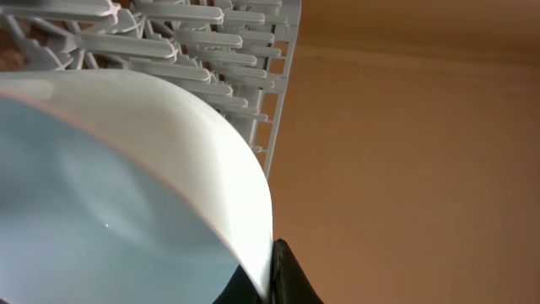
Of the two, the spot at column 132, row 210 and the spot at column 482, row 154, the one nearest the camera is the spot at column 132, row 210.
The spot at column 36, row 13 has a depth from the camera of 14.7 centimeters.
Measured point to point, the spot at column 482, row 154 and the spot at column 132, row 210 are 64.3 centimeters apart.
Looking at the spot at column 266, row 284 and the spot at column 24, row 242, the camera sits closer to the spot at column 266, row 284.
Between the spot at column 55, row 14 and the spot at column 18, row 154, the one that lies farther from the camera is the spot at column 55, row 14.
